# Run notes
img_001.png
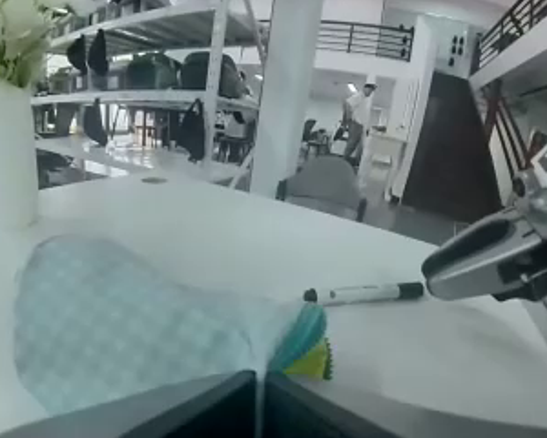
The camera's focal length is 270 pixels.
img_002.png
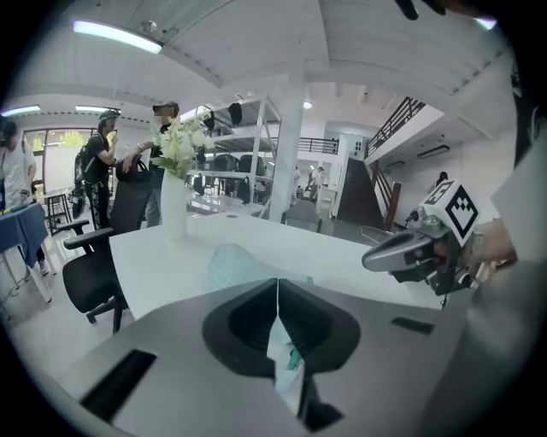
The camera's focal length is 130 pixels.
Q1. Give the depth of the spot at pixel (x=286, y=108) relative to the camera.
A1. Approx. 1.39 metres.

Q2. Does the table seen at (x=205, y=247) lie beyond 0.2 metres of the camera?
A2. Yes.

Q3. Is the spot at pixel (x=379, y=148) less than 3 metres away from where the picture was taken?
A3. No.

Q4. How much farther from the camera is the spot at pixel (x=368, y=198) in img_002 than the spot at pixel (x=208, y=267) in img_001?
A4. 3.49 metres.

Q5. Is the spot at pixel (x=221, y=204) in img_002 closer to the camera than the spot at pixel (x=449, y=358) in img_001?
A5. No.

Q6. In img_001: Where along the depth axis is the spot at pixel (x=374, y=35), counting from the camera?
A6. Approx. 5.56 metres.

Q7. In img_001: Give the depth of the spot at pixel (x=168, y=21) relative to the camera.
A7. Approx. 1.20 metres.

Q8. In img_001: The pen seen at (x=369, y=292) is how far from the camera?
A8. Approx. 0.26 metres.

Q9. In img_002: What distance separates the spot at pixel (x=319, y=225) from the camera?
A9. Approx. 1.56 metres.

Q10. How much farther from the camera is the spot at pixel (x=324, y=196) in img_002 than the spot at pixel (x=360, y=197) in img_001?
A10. 2.03 metres.

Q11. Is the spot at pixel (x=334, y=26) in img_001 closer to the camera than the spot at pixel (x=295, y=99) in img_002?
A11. No.

